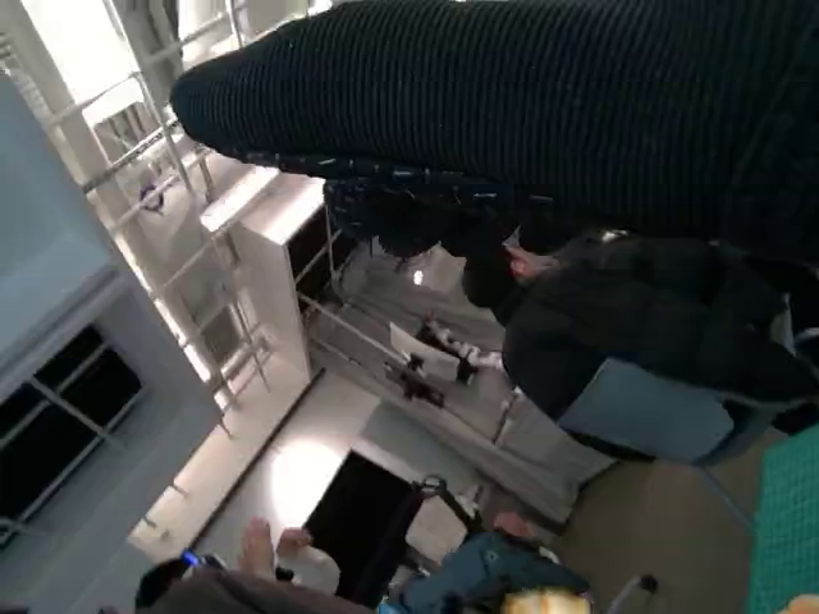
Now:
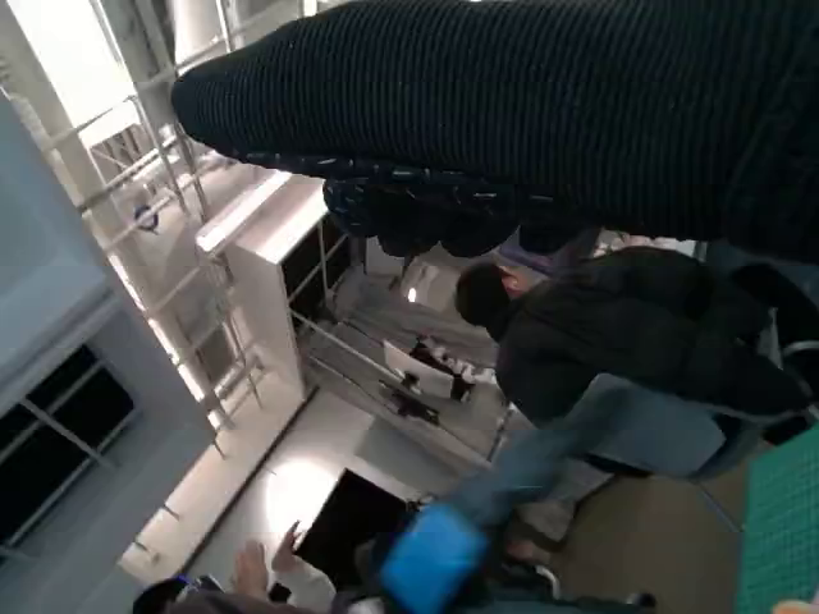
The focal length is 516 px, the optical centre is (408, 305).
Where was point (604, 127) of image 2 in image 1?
on the gripper
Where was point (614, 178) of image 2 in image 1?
on the gripper
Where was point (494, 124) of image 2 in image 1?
on the gripper
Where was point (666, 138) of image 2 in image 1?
on the gripper
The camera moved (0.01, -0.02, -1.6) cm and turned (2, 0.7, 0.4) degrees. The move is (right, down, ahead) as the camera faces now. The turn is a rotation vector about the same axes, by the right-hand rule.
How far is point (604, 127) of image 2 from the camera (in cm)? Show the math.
In image 1: it moves with the camera, so can't triangulate
Depth by eye ~ 6.2 cm
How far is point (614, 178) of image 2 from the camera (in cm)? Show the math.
In image 1: it moves with the camera, so can't triangulate
Depth by eye ~ 6.4 cm
